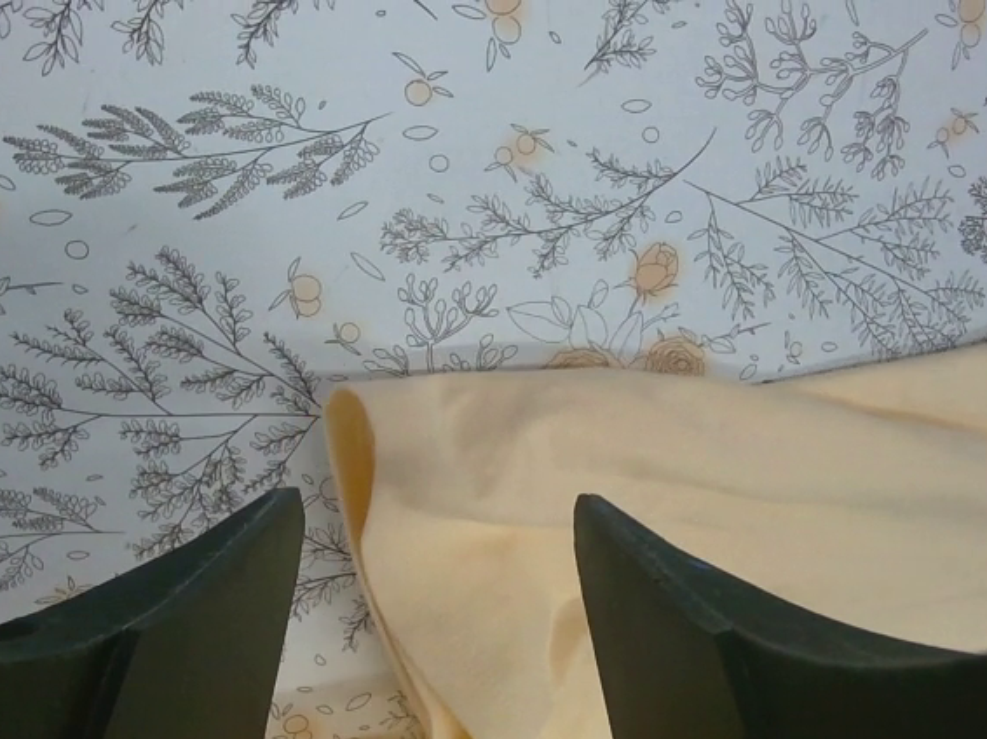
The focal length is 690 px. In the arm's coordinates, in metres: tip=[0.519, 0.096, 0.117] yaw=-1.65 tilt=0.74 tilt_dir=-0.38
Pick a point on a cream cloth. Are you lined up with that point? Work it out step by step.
Cream cloth: at (851, 488)
Going straight down, the gripper lands at: (372, 435)
Gap right in the image: about 0.203 m
Gap up in the image: about -0.032 m
Image right, in the arm's axes = (cos(yaw), sin(yaw)) = (cos(-1.65), sin(-1.65)) = (-0.079, -0.997)
Image up, in the arm's axes = (-sin(yaw), cos(yaw)) = (0.997, -0.079)
Move = gap right * image right + gap up * image up = 0.203 * (-0.079, -0.997) + (-0.032) * (0.997, -0.079) = (-0.048, -0.200) m
New position = tip + move = (0.519, 0.096) + (-0.048, -0.200) = (0.471, -0.104) m
Distance to move = sqrt((-0.048)^2 + (-0.200)^2) = 0.206 m
Lined up (within 0.02 m)? 0.206 >= 0.02, so no
